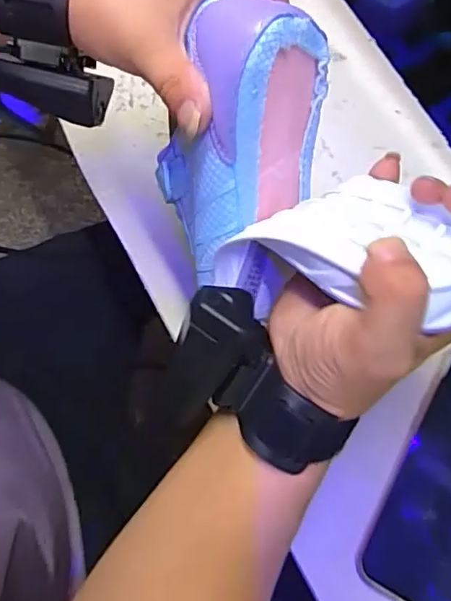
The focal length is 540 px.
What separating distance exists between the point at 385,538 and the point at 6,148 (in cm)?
124.0

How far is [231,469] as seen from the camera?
0.28 meters

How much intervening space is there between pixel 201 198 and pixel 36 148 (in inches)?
45.80

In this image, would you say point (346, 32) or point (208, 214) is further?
point (346, 32)

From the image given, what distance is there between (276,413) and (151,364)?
0.39 meters

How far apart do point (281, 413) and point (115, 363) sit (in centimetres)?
40.0

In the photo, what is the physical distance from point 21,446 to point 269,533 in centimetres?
23.4

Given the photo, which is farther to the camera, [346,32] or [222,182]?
[346,32]

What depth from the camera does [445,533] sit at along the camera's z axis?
36.8 centimetres

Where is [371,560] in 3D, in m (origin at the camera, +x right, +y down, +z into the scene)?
(0.096, 0.161, 0.367)

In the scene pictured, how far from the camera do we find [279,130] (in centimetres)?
27.2

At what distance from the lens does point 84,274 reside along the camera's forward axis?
2.121 feet

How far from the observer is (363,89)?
1.426 ft

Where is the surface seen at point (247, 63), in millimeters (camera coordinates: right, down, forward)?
(11, -110, 234)

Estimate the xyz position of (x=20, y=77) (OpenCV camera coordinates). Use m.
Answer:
(-0.117, -0.130, 0.308)

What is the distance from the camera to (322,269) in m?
0.24

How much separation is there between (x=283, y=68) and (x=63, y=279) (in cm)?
45.0

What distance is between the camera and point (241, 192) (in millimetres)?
271

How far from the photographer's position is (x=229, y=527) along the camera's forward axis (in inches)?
10.53

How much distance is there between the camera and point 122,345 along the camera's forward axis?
2.082ft
